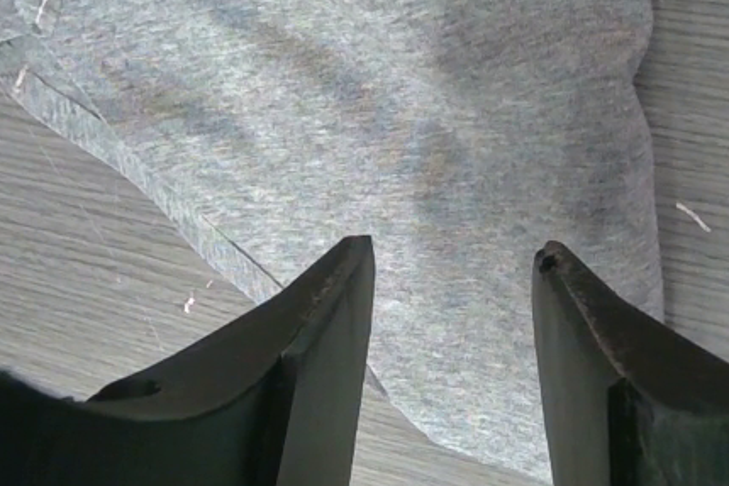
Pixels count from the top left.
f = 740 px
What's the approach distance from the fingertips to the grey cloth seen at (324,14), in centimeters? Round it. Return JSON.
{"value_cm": 6}
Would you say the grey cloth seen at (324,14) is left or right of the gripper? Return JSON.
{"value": "left"}
